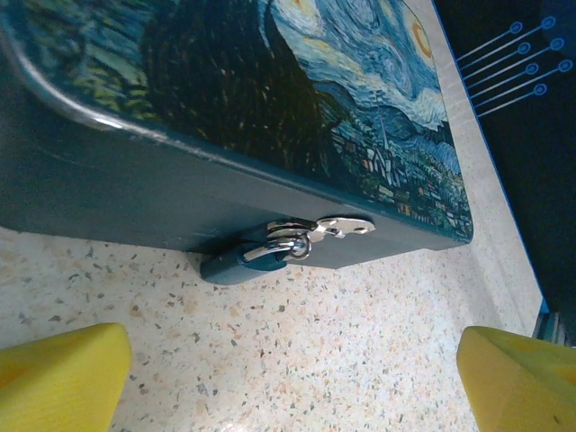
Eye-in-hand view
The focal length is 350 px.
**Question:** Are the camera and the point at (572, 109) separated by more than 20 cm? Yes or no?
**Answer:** yes

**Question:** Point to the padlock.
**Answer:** (247, 261)

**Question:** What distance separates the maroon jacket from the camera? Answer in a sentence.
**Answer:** There isn't a maroon jacket in this view.

